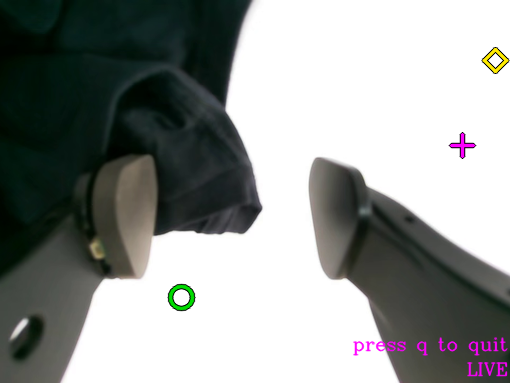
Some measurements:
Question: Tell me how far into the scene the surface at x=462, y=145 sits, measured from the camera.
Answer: Roughly 6.8 inches from the viewpoint.

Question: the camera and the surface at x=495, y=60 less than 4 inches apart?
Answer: no

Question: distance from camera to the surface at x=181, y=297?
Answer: Close to 6.9 inches.

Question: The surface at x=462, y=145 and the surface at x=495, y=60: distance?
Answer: That's roughly 1.8 inches.

